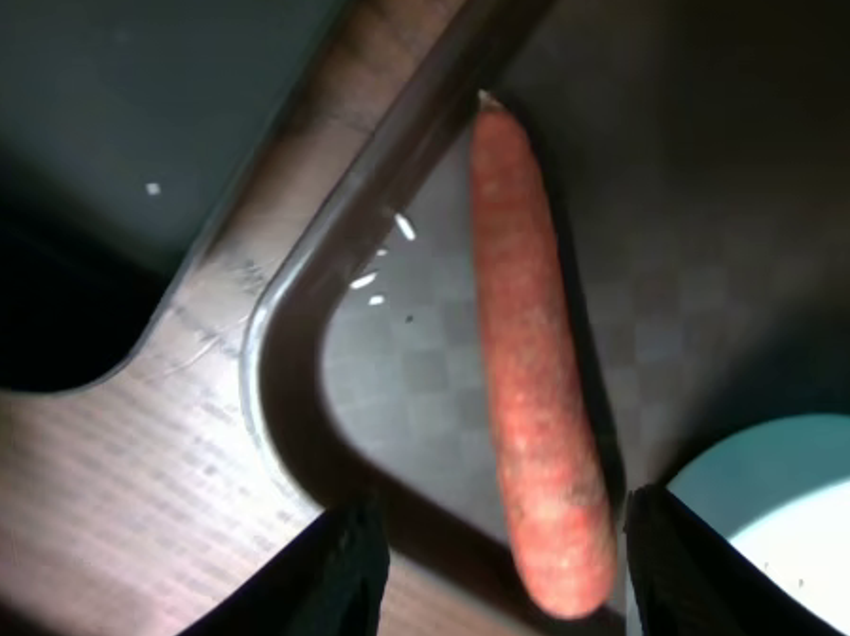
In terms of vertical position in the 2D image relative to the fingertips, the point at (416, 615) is further down.
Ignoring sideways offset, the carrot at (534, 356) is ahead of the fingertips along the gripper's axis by 0.05 m.
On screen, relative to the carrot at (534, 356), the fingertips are lower.
